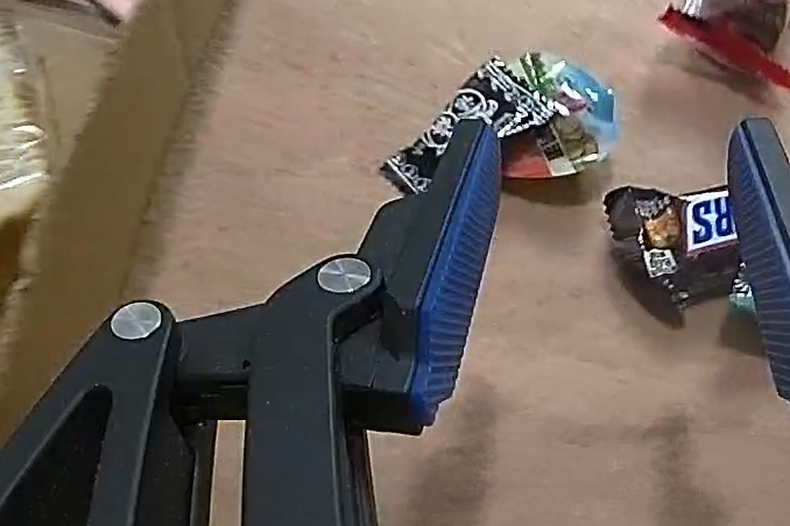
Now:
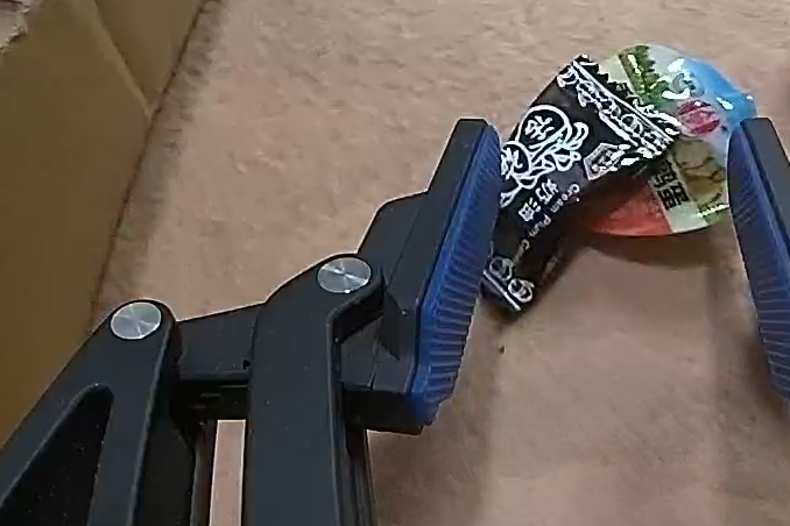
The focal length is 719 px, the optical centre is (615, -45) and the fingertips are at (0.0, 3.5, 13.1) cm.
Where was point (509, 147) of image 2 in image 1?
[444, 115]
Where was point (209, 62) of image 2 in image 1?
[226, 54]
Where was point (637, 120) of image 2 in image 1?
[530, 100]
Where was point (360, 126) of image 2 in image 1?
[339, 103]
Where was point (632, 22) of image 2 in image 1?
[533, 39]
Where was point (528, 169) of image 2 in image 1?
[456, 130]
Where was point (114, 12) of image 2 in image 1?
[182, 24]
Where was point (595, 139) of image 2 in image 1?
[501, 111]
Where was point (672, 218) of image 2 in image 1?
[552, 166]
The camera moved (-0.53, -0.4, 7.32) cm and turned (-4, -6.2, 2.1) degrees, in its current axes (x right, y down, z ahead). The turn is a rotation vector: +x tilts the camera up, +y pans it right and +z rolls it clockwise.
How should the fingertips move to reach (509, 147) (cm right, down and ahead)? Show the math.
In image 1: (444, 115)
Lens distortion: small
With the camera's turn undone = (444, 115) rotated by (4, 6.2, -2.1) degrees = (531, 65)
Parallax in y = 65 - 147 = -82 px
Pixels from centre = 65 - (-45) = 110 px
Depth = (focal length * move down - pixels from centre * move ahead) / parallax = (719 * (-0.4) - 110 * 7.32) / (-82) = (-287.6 - 805.2) / (-82) = -1092.8 / (-82) = 13.3 cm
Right of the camera ≈ -2.0 cm
Down from the camera ≈ 3.7 cm
From the fingertips = (right, down, depth) - fingertips = (-2.0, 3.7, 13.3) - (0.0, 3.5, 13.1) = (-2.0, 0.2, 0.2) cm
Would the fingertips close on that exact spot? yes
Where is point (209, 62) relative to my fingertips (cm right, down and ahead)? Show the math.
In image 1: (226, 54)
Lens distortion: large, but it has little effect on this depth
With the camera's turn undone = (226, 54) rotated by (4, 6.2, -2.1) degrees = (327, 12)
Parallax in x = 327 - 209 = 118 px
Pixels from centre = 327 - 615 = -288 px
Depth = (focal length * move right - pixels from centre * move ahead) / parallax = (719 * (-0.53) - (-288) * 7.32) / 118 = (-381.07 - (-2108.16)) / 118 = 1727.09 / 118 = 14.6 cm
Right of the camera ≈ -9.4 cm
Down from the camera ≈ 2.5 cm
From the fingertips = (right, down, depth) - fingertips = (-9.4, 2.5, 14.6) - (0.0, 3.5, 13.1) = (-9.4, -1.0, 1.5) cm
Would the fingertips close on that exact spot? no
